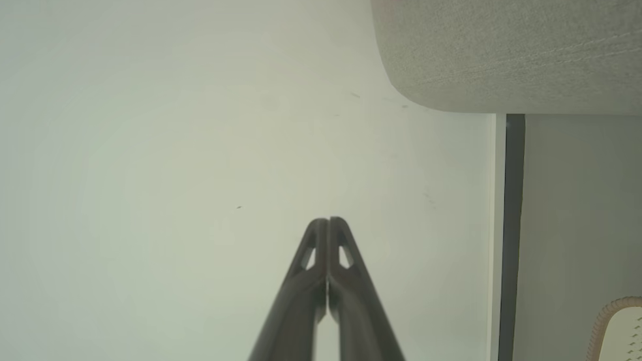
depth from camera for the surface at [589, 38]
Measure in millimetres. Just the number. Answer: 150
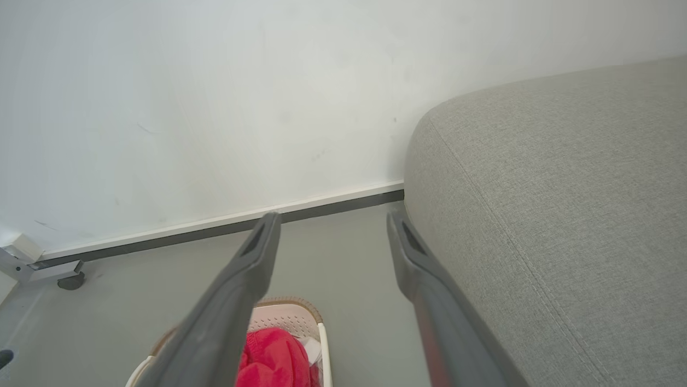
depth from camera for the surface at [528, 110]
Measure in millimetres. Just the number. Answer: 355
